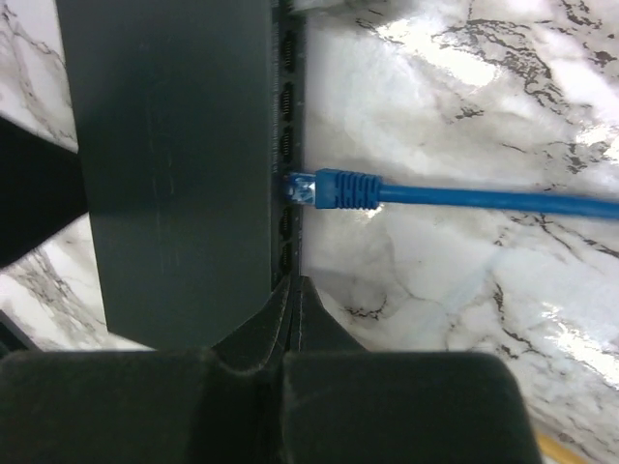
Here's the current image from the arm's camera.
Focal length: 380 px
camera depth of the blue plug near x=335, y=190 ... 5.2 inches.
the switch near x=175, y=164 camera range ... 5.6 inches.
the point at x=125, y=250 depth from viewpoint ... 6.6 inches.
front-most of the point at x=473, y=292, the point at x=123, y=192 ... The point at x=473, y=292.
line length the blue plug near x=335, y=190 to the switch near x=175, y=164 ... 2.4 inches.
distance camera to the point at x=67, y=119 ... 7.9 inches.
